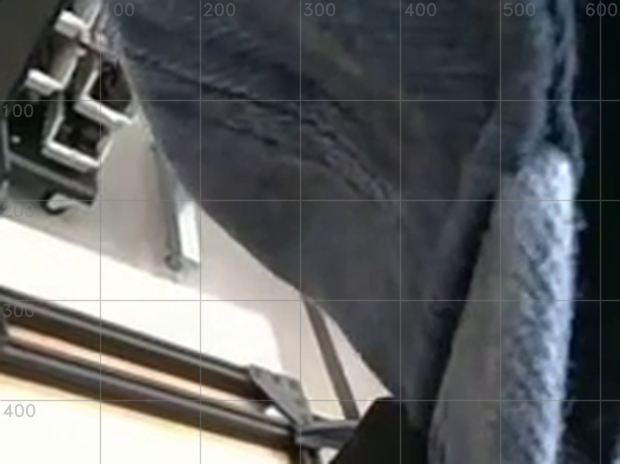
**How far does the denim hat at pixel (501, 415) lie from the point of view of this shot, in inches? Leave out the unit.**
2.9

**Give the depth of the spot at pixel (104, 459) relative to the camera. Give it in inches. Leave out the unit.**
25.5

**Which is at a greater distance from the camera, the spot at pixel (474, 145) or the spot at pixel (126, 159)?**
spot at pixel (126, 159)

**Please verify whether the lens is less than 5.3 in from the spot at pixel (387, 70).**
Yes

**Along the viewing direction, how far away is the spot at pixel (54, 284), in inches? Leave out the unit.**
29.5

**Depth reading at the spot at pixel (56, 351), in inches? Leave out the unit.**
26.9

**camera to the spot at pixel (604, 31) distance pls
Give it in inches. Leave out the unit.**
3.5

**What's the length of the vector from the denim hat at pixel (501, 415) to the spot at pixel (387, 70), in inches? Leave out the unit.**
1.4

